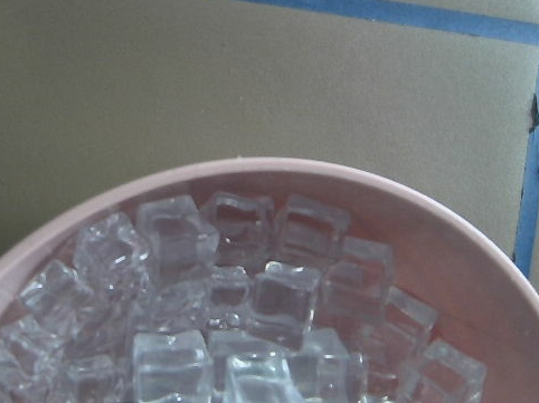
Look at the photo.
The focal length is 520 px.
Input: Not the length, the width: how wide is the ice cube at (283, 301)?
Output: Roughly 2.4 cm.
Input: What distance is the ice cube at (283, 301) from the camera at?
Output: Roughly 18.5 cm.
